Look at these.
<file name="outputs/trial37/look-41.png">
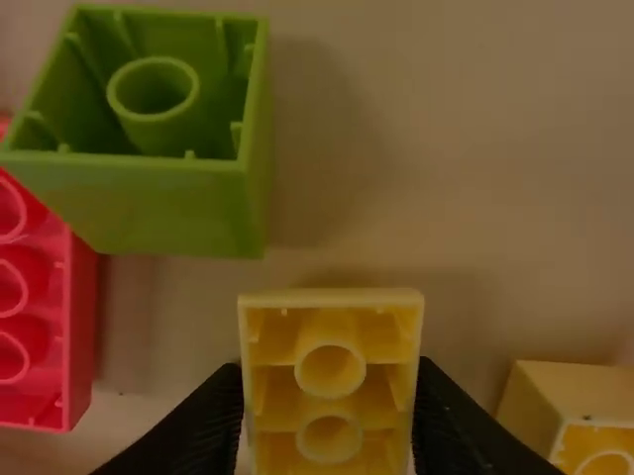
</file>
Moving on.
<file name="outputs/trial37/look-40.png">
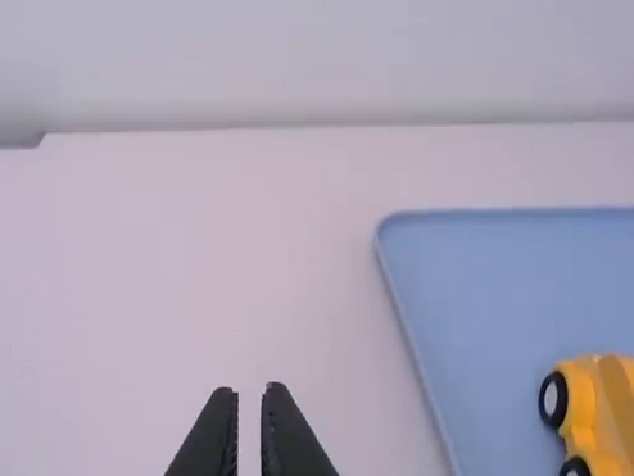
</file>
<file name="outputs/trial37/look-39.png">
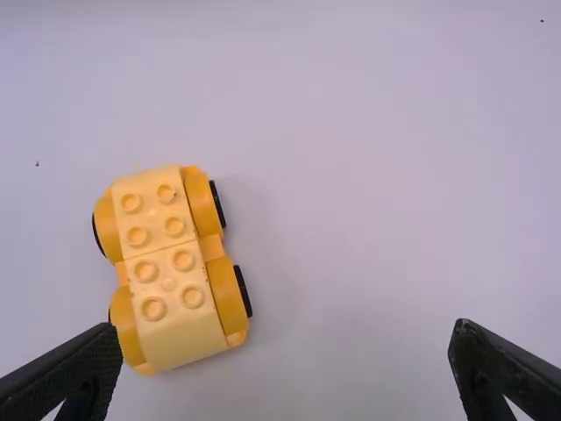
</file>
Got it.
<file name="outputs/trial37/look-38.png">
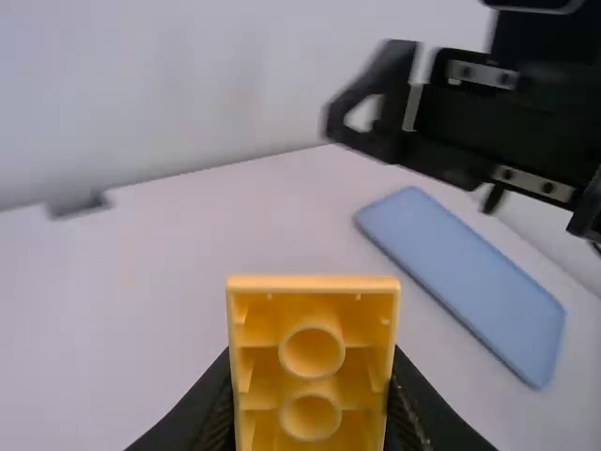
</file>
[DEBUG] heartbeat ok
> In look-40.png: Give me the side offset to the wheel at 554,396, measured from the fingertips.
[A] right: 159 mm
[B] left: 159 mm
A
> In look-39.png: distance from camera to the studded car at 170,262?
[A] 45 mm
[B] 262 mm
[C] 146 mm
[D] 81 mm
C
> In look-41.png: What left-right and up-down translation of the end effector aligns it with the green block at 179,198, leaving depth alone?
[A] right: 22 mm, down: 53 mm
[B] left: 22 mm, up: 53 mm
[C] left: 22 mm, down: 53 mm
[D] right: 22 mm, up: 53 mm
B
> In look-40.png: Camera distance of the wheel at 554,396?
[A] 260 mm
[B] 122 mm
A
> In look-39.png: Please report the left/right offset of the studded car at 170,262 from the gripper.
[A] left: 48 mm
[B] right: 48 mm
A
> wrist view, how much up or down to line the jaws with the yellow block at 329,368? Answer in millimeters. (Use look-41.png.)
Up: 14 mm.
